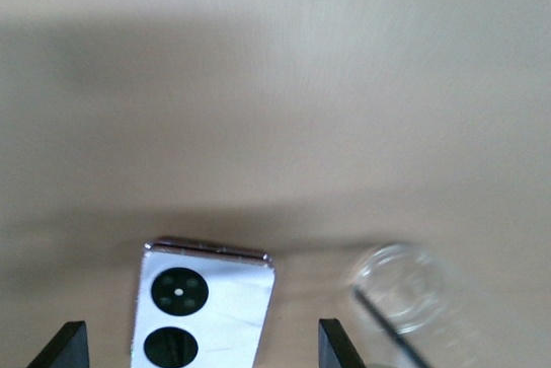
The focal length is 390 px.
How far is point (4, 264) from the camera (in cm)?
23.4
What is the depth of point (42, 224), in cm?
22.7
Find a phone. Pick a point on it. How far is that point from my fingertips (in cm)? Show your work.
Where the fingertips would meet: at (203, 326), depth: about 16.4 cm
Phone: at (202, 324), depth: about 23.8 cm
Forward = object depth - fingertip depth = 23.8 - 16.4 = 7.4 cm
Right of the fingertips: about -0.6 cm
Down from the fingertips: about 2.6 cm
Total distance = sqrt(forward^2 + right^2 + down^2) = sqrt(7.4^2 + (-0.6)^2 + 2.6^2) = 7.9 cm
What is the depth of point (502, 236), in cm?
24.0
